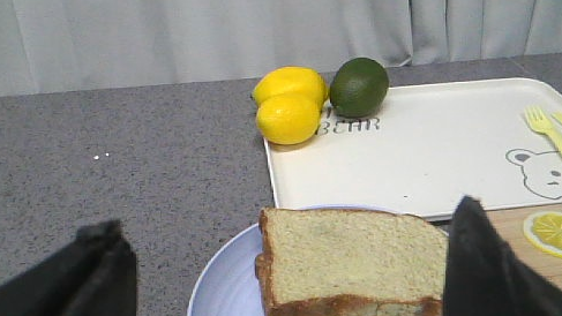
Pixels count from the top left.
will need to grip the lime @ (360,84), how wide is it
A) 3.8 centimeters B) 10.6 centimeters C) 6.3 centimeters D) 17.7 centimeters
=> C
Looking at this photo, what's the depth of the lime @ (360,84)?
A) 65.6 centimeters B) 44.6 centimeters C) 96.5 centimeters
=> A
